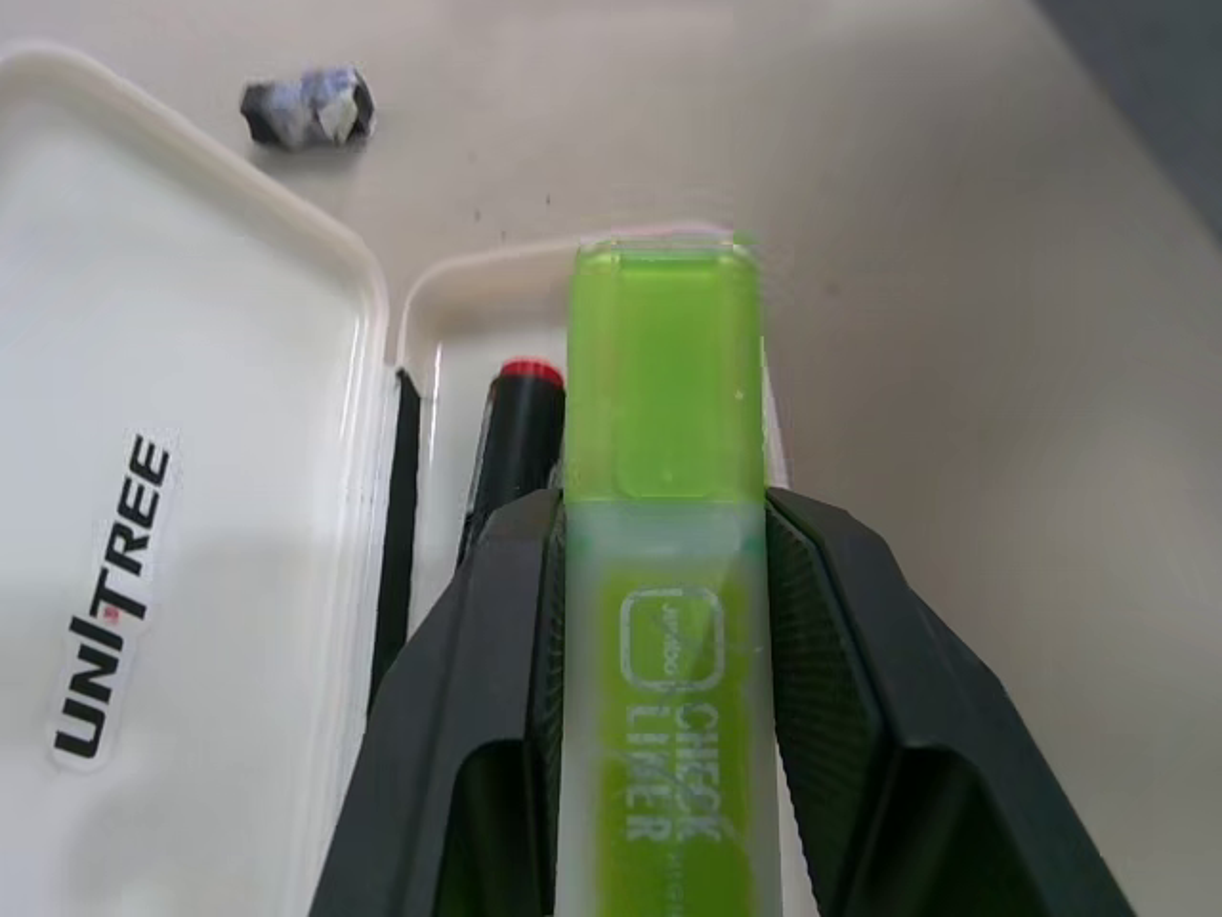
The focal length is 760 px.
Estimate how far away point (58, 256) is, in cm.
13.7
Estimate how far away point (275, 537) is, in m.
0.157
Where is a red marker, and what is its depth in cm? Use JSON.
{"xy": [501, 442], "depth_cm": 16.5}
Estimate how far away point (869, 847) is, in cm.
6.3
